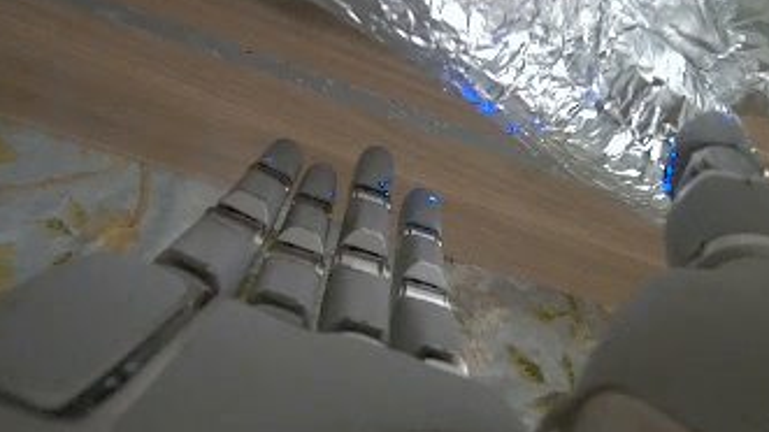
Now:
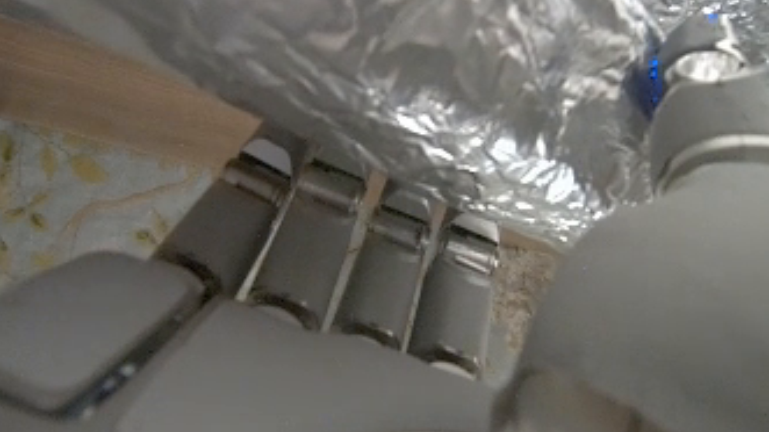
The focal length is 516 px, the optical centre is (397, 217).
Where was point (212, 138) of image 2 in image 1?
[149, 123]
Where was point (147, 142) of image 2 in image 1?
[70, 121]
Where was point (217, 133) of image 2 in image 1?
[157, 118]
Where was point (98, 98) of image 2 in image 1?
[20, 62]
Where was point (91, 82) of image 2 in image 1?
[14, 39]
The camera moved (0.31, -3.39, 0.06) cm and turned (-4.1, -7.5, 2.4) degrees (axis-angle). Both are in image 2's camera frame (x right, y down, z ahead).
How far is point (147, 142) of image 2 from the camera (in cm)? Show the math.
Same point in image 1: (70, 121)
Lens distortion: small, but non-square pixels can throw off triangulation
Depth ≈ 45.7 cm
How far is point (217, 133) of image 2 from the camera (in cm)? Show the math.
Same point in image 1: (157, 118)
Lens distortion: small, but non-square pixels can throw off triangulation
Depth ≈ 39.4 cm
